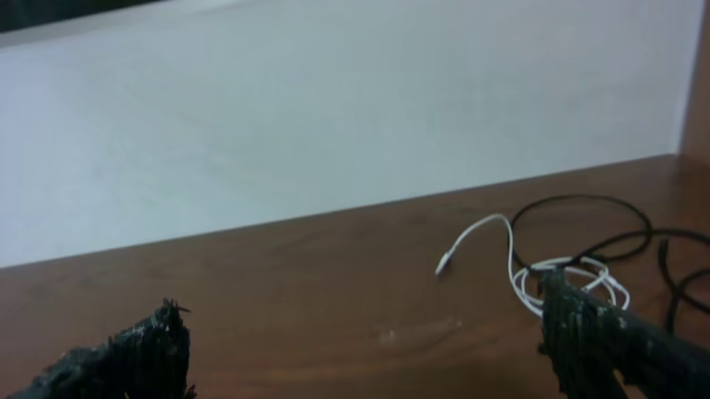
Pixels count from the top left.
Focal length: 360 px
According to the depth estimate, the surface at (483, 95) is 56.6 cm from the camera.
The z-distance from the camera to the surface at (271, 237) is 57.8 cm.
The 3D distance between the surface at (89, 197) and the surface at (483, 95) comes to 68.6 cm.
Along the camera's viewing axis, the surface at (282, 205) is 63.5 cm out.
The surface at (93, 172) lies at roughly 60.3 cm from the camera.
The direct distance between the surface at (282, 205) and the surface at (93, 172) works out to 32.1 cm.
